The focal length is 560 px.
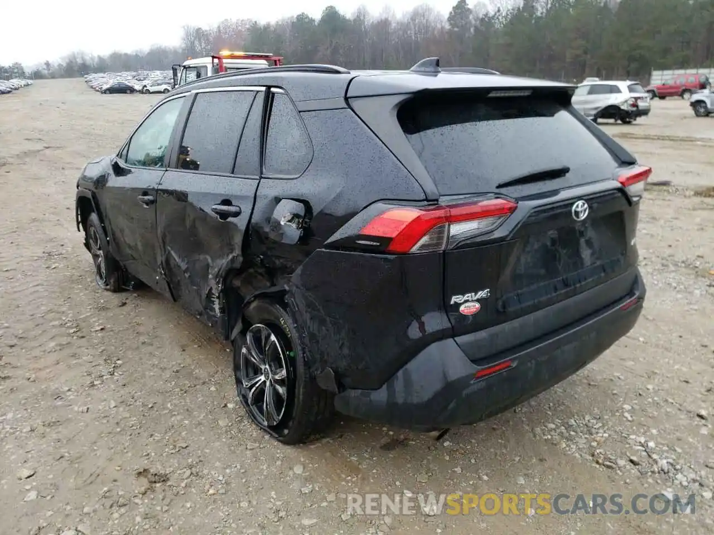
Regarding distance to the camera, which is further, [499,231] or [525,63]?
[525,63]

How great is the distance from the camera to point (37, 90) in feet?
219

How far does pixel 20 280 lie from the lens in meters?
5.59

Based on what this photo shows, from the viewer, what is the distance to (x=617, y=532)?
242cm

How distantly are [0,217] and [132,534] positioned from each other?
294 inches

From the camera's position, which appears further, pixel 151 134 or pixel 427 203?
pixel 151 134

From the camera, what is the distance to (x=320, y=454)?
9.70 feet

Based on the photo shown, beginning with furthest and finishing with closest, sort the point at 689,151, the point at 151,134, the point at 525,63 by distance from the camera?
the point at 525,63 > the point at 689,151 > the point at 151,134

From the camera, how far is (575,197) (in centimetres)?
249

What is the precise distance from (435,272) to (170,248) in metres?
2.20

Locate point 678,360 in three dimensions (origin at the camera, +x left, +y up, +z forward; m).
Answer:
(-2.18, -0.63, 3.83)

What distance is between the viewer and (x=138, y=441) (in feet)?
10.1

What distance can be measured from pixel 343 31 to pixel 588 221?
81.1m

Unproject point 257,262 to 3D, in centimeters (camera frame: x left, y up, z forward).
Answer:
(51, 2, 290)

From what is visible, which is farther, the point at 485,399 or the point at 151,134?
the point at 151,134

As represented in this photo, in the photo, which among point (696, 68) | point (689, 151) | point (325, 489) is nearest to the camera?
point (325, 489)

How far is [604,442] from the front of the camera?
3.00 m

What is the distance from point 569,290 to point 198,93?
8.63ft

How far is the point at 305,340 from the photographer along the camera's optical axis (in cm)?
263

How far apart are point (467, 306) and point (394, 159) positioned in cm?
66

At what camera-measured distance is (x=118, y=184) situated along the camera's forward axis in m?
4.43

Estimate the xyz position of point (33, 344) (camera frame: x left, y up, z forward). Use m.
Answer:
(2.43, -0.58, 4.25)

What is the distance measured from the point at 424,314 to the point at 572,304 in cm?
83
